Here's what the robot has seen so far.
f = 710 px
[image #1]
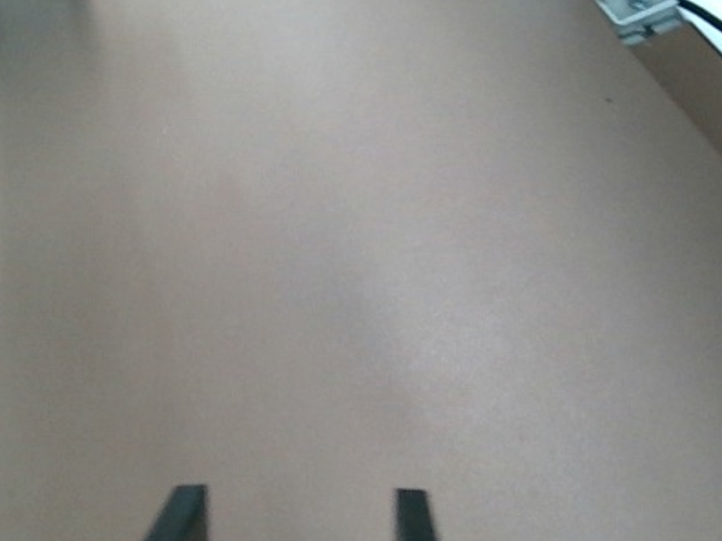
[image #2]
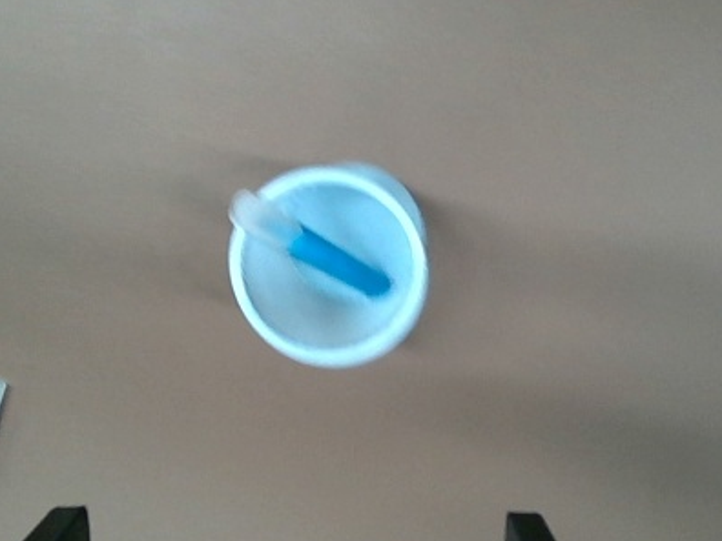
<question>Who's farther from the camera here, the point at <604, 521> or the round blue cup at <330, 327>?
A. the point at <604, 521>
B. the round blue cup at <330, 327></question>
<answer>A. the point at <604, 521></answer>
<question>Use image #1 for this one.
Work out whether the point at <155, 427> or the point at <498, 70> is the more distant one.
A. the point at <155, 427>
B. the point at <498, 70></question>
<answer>B. the point at <498, 70></answer>
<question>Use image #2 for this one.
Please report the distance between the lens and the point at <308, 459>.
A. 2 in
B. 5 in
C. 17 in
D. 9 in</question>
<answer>C. 17 in</answer>
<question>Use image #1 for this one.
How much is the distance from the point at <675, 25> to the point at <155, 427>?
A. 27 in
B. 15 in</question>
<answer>B. 15 in</answer>
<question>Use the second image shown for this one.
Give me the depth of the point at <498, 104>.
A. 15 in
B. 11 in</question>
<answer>A. 15 in</answer>
